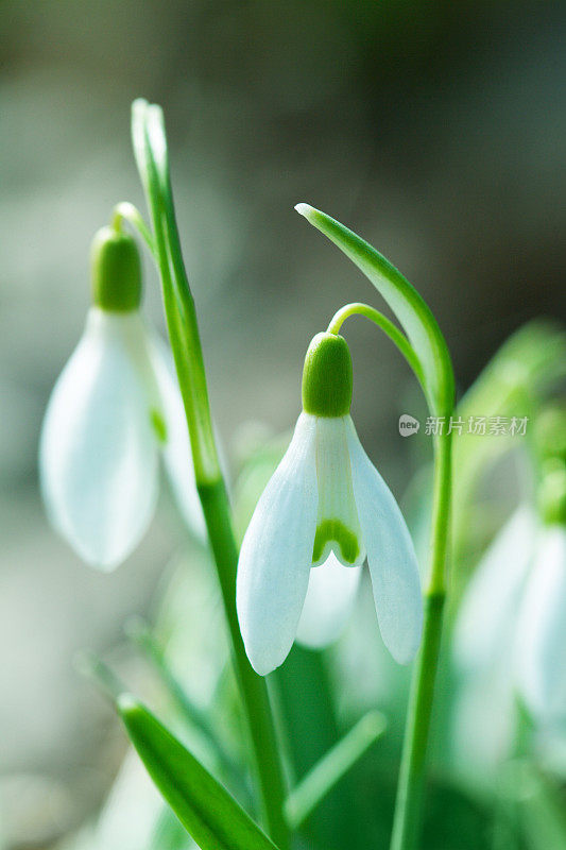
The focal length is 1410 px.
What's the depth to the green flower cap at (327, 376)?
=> Roughly 10 cm.
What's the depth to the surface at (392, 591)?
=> Roughly 10 cm.
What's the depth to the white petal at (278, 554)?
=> Roughly 10 cm.
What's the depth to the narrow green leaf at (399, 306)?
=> Roughly 11 cm.
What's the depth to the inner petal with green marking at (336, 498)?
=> Roughly 10 cm.
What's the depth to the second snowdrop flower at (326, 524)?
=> Roughly 11 cm.
